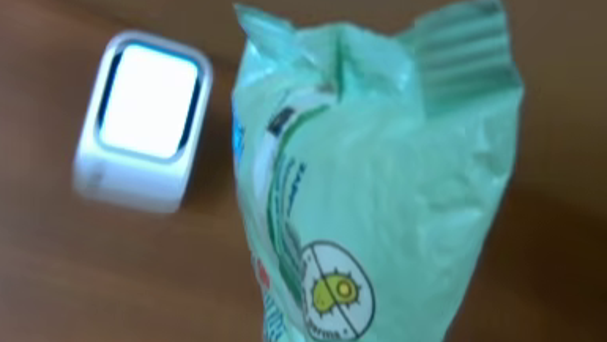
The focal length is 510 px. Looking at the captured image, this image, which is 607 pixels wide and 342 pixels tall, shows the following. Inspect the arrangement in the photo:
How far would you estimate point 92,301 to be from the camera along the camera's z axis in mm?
444

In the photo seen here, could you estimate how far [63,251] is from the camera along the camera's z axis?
17.83 inches

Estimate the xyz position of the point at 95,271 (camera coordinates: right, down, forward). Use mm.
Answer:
(-176, 87, 454)

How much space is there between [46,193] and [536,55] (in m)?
0.445

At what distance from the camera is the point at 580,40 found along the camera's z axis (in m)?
0.407

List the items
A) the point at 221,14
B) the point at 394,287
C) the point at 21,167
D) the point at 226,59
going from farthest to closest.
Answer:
the point at 226,59 > the point at 221,14 > the point at 21,167 > the point at 394,287

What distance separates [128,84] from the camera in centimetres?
44.4

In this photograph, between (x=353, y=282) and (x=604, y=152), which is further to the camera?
(x=604, y=152)

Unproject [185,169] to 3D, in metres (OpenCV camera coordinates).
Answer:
(-0.099, -0.001, 0.451)

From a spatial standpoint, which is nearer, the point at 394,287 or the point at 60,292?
the point at 394,287

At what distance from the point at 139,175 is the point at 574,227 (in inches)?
21.39

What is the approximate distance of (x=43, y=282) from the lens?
0.439 meters

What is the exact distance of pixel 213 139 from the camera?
53.6cm

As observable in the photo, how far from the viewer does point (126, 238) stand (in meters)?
0.472

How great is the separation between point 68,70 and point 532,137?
0.480 meters

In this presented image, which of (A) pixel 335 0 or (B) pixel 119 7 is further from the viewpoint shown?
(B) pixel 119 7

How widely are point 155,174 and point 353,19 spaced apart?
22.0cm

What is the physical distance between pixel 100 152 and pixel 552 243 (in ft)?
1.743

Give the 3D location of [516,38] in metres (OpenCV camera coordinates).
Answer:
(0.183, -0.114, 0.426)

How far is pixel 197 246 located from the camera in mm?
488

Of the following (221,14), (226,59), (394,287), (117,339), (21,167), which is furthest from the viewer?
(226,59)

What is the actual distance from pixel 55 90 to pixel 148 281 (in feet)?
0.660

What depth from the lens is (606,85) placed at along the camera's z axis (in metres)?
0.445
